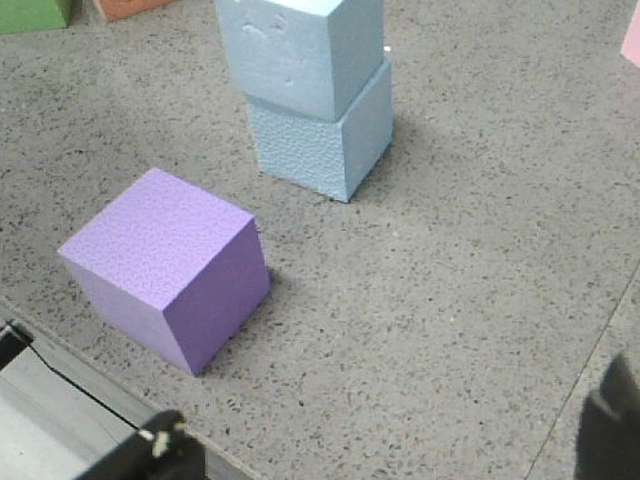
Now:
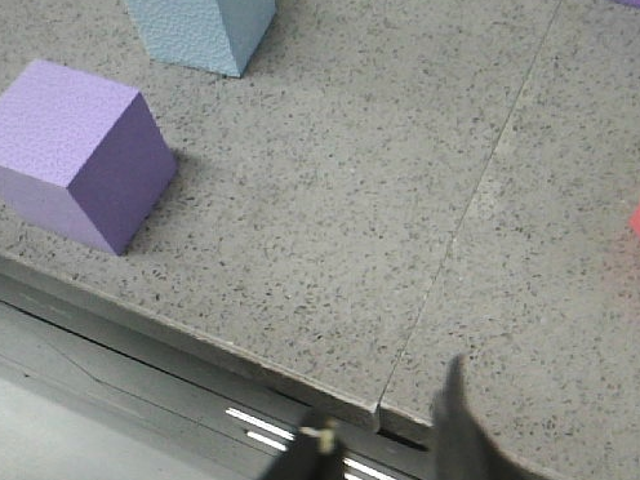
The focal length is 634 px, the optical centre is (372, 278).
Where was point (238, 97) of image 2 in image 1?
[342, 222]
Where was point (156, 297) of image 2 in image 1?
[226, 431]
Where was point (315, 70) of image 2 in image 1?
[424, 206]
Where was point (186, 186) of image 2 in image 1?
[276, 309]
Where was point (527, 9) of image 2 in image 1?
out of view
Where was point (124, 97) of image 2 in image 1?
[237, 221]
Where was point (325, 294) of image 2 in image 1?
[409, 460]
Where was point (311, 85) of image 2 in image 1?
[418, 221]
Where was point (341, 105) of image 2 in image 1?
[447, 246]
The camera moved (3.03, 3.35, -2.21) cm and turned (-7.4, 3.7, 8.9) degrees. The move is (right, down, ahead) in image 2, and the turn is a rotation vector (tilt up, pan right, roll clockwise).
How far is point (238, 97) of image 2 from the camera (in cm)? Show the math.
In image 1: (342, 222)
Lens distortion: small
With the camera's turn undone = (342, 222) rotated by (7.4, -3.7, -8.9) degrees = (285, 147)
Parallax in y = 147 − 97 = 50 px
Pixels from centre = 147 − 278 = -131 px
Depth = (focal length × move down − pixels from centre × move ahead) / parallax = (634 × 3.35 − (-131) × (-2.21)) / 50 = (2123.9 − 289.51) / 50 = 1834.39 / 50 = 36.7 cm
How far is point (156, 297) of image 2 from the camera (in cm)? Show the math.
In image 1: (226, 431)
Lens distortion: small
With the camera's turn undone = (226, 431) rotated by (7.4, -3.7, -8.9) degrees = (206, 372)
Parallax in y = 372 − 297 = 75 px
Pixels from centre = 372 − 278 = 94 px
Depth = (focal length × move down − pixels from centre × move ahead) / parallax = (634 × 3.35 − 94 × (-2.21)) / 75 = (2123.9 − (-207.74)) / 75 = 2331.64 / 75 = 31.1 cm
